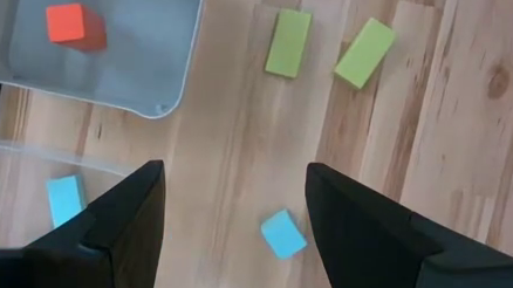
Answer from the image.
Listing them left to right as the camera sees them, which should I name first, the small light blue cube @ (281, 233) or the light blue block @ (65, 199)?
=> the light blue block
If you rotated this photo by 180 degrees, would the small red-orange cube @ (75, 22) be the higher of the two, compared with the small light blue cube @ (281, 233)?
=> no
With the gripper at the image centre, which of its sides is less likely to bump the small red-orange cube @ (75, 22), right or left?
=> right
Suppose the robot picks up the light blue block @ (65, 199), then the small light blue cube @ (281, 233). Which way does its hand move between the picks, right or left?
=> right
